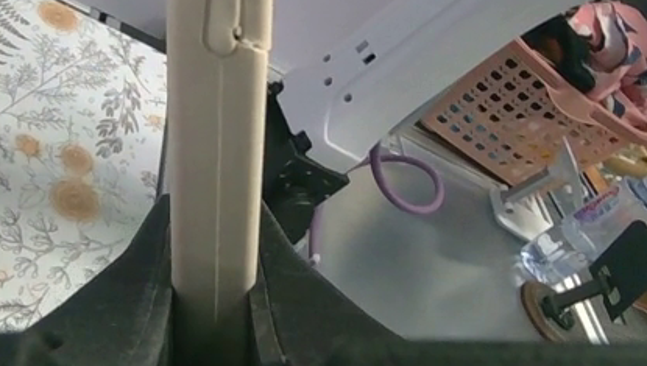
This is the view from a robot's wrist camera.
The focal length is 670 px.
### Quick one: depth of the point at (x=473, y=161)? Measure in inches. Just the number.
38.0

### In terms of depth, which comes first from the camera: the point at (x=22, y=187) or the point at (x=432, y=50)?
point at (x=432, y=50)

### Which one is more distant from the lens: the point at (x=91, y=69) or the point at (x=618, y=285)?
point at (x=618, y=285)

